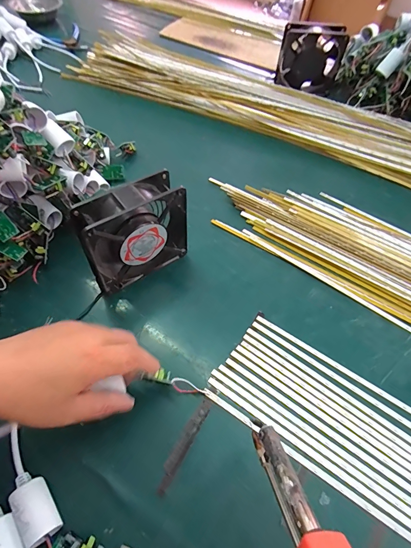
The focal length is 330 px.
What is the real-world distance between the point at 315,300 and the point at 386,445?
0.552ft

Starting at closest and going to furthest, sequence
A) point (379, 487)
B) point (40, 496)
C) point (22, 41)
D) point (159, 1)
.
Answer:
point (40, 496) < point (379, 487) < point (22, 41) < point (159, 1)

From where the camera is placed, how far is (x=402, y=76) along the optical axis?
24.83 inches

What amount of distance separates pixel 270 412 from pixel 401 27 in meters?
0.74

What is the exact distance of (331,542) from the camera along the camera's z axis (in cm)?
18.0

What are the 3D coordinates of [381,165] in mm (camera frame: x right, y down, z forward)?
(302, -187, 567)

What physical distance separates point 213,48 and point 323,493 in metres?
0.97

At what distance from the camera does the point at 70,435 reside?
1.045ft

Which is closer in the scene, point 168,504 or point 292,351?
point 168,504

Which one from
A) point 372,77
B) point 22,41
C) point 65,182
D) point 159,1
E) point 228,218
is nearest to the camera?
point 65,182

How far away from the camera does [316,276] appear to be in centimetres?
43.9

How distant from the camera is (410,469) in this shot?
1.040ft

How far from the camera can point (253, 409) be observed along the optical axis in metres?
0.34

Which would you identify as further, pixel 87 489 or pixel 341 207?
pixel 341 207

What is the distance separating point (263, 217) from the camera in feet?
1.59

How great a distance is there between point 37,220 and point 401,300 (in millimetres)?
462

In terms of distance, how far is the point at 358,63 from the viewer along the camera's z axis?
680 mm

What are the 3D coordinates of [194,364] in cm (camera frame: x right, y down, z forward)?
(-1.2, 10.0, 36.4)

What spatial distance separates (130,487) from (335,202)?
473 mm

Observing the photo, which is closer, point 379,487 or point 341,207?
point 379,487

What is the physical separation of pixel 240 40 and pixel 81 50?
1.340 ft

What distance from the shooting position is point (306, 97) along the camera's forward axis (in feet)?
2.12

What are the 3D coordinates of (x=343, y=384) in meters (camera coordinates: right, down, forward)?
(0.148, 0.119, 0.354)
